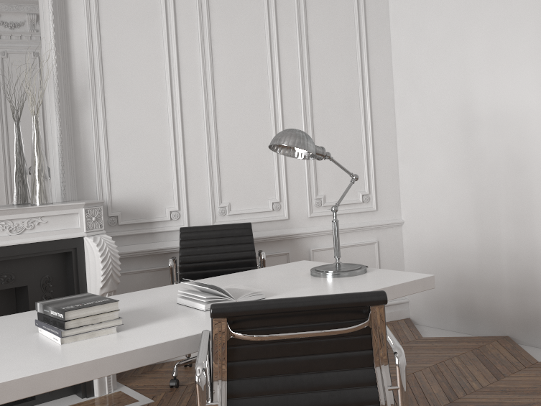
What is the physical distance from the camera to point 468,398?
131 inches

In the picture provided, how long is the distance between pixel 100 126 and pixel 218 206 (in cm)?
97

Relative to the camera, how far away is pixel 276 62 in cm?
464

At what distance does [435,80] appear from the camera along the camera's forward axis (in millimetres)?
4710

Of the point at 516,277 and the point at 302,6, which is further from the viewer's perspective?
the point at 302,6

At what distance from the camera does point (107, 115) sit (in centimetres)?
422

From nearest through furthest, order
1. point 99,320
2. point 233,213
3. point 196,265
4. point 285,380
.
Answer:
1. point 285,380
2. point 99,320
3. point 196,265
4. point 233,213

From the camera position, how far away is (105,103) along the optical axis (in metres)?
4.21

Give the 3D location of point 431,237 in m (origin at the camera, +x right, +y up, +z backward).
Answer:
(1.24, -0.27, -4.87)

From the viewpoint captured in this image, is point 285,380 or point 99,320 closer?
point 285,380

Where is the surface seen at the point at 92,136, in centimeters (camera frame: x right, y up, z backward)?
(-117, 43, -419)

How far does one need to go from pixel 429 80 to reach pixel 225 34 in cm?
157

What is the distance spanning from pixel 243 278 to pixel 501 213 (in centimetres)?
218

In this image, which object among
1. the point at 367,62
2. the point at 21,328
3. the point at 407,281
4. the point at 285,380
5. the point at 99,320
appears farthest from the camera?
the point at 367,62

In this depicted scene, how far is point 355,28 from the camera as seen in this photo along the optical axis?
489 cm

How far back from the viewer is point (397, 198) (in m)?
5.07

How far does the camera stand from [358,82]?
491cm

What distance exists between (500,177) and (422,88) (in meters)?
0.94

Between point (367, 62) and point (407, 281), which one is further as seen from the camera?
point (367, 62)

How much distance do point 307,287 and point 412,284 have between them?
0.46m

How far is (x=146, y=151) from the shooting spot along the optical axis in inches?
170

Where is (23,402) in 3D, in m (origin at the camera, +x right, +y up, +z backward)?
(-1.39, -1.13, -3.69)

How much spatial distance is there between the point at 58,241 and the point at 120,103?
108 centimetres
